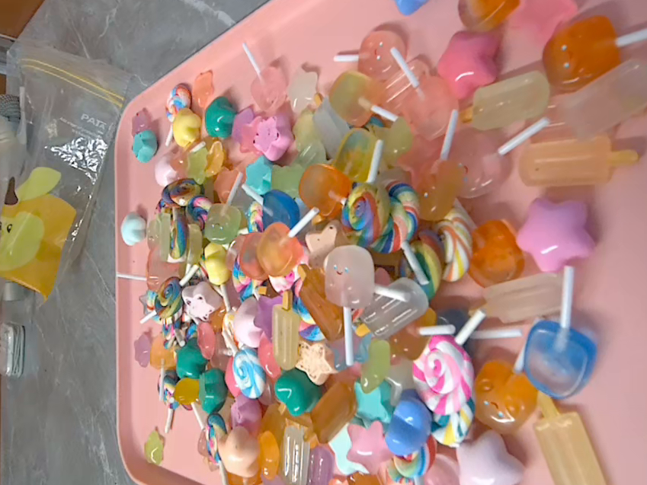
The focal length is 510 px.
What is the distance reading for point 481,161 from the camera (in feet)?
0.646

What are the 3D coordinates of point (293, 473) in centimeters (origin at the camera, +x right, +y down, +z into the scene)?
(-1.6, 10.6, 25.5)

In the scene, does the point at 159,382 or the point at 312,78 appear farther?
the point at 159,382

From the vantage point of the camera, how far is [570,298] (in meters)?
0.170

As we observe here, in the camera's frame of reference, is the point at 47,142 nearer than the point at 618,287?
No

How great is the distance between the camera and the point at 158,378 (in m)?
0.370

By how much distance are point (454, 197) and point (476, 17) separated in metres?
0.065

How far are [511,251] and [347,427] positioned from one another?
0.318 feet

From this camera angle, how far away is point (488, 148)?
0.640 feet

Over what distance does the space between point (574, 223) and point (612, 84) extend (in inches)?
1.65

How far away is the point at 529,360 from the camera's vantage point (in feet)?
0.595

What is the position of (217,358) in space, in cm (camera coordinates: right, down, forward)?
(-6.4, 6.4, 30.2)

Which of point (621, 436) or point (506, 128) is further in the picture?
point (506, 128)

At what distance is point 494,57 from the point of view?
0.200m

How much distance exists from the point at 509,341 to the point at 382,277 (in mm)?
50

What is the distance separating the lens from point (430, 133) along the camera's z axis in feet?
0.692

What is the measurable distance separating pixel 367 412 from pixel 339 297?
57 millimetres

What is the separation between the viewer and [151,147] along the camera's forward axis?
381 mm

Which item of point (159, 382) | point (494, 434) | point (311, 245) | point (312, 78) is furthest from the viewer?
point (159, 382)

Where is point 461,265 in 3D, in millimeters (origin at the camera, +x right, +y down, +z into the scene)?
(48, 7, 187)

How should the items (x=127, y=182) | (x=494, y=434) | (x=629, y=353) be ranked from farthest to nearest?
(x=127, y=182)
(x=494, y=434)
(x=629, y=353)

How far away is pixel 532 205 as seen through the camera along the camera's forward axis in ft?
0.594

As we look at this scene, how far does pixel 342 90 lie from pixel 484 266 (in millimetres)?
100
